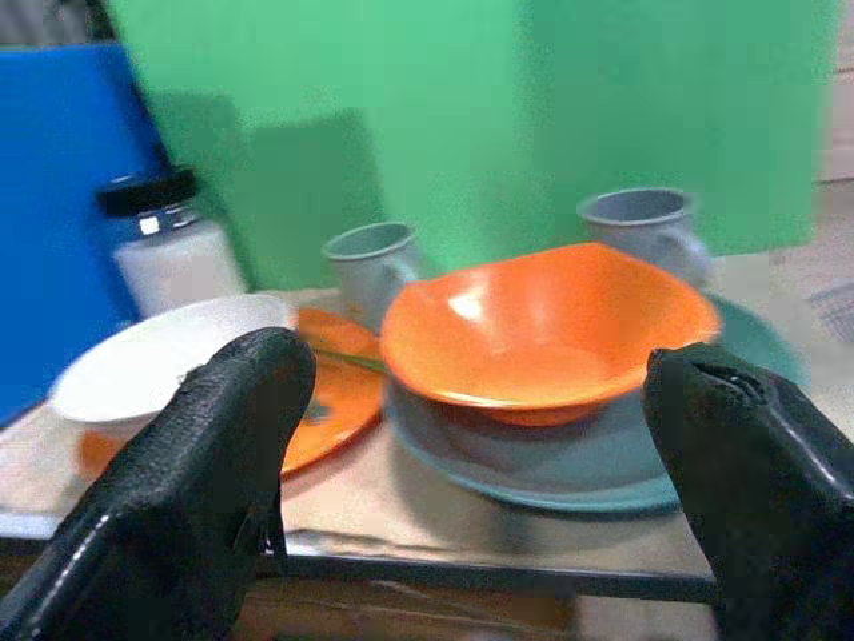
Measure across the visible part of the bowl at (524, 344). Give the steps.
Real span ≈ 17.7 cm
Opposite edges: (394, 374), (709, 302)
Span in pixels = √((709 − 394)² + (374 − 302)²) = 323 px
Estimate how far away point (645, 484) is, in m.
0.239
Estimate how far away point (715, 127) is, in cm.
44.7
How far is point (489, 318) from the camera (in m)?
0.395
